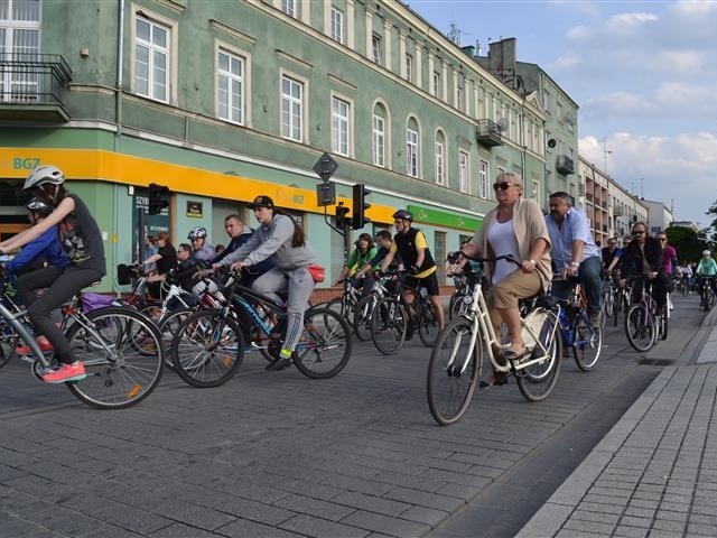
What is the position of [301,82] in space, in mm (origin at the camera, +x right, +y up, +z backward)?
(-1868, 6154, -21505)

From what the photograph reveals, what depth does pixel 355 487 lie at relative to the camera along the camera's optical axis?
337cm

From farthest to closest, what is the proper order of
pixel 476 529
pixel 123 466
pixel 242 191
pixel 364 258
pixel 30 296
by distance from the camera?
pixel 242 191
pixel 364 258
pixel 30 296
pixel 123 466
pixel 476 529

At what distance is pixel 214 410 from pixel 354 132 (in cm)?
2012

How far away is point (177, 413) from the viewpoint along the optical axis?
5.08m

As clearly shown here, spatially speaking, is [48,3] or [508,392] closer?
[508,392]

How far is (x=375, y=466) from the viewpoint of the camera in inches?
146

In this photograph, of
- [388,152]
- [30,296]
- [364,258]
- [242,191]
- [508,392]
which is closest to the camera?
[30,296]

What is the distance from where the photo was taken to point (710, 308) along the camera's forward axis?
705 inches

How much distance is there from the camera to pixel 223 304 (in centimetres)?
617

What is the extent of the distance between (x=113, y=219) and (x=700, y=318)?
44.6 feet

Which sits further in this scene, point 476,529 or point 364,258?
point 364,258

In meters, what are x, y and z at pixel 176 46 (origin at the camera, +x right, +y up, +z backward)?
(-4.74, 5.79, -16.91)

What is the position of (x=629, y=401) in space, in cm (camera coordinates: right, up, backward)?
(232, -114, -565)

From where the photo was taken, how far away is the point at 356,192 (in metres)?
15.0

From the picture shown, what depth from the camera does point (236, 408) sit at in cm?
527

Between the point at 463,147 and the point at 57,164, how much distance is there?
2305 cm

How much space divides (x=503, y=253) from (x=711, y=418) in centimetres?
192

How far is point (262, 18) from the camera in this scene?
19.8 meters

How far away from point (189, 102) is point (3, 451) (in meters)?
14.6

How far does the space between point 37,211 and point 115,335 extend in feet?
5.05

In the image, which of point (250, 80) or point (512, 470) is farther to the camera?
point (250, 80)

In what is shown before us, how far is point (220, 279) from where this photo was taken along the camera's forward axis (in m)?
7.17
